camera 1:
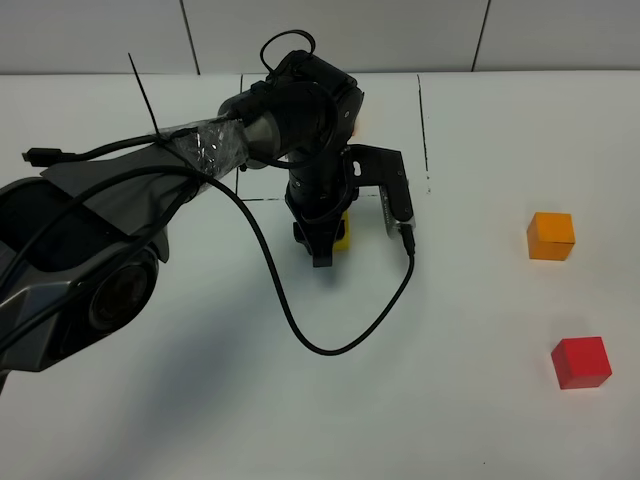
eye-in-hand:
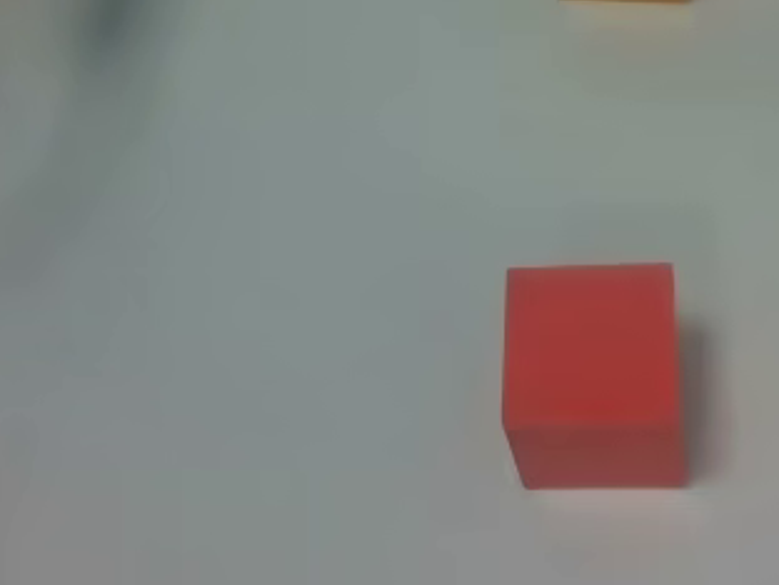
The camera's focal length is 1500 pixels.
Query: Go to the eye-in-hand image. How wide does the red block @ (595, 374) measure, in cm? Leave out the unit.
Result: 4.1
